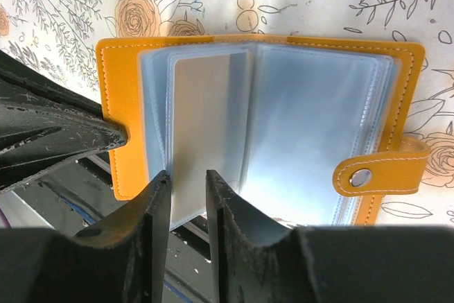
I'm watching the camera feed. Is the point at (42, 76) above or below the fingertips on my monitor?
Above.
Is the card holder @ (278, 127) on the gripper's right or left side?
Right.
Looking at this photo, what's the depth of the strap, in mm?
125 millimetres.
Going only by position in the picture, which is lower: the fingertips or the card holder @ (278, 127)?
The fingertips.
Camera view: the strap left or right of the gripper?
Right.
